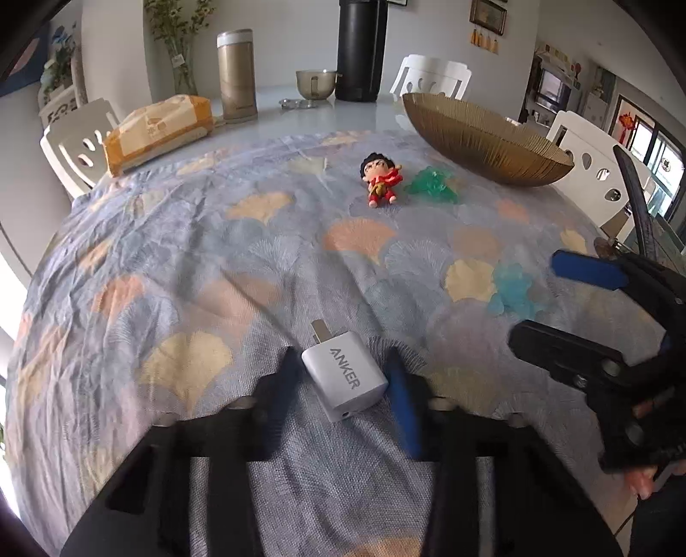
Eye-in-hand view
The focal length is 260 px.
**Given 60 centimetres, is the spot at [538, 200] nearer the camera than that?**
Yes.

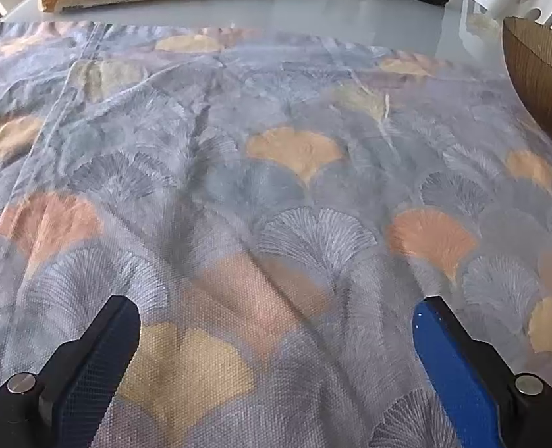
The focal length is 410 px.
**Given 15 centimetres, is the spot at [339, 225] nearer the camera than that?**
No.

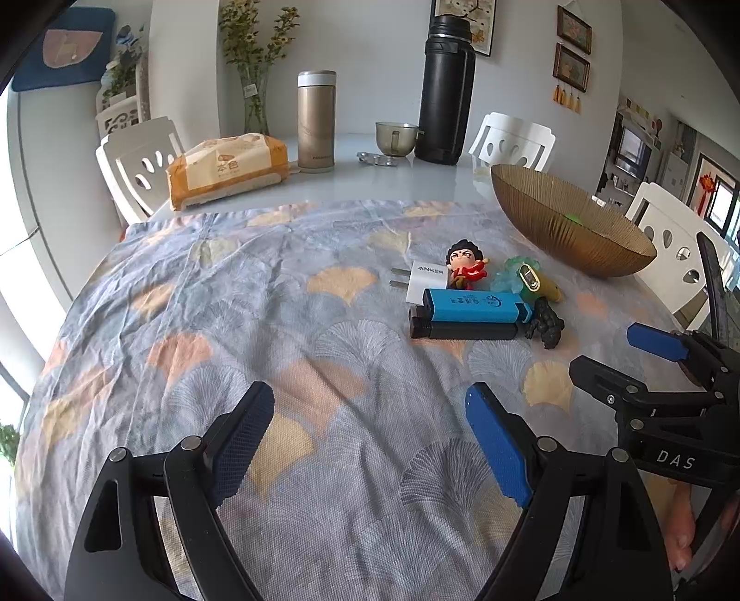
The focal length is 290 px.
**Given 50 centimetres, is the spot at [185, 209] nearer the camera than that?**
Yes.

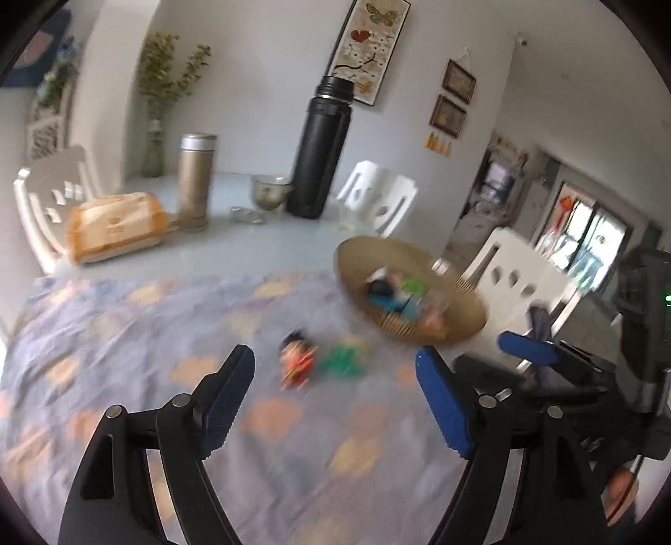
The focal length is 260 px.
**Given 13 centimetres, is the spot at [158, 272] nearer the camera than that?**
No.

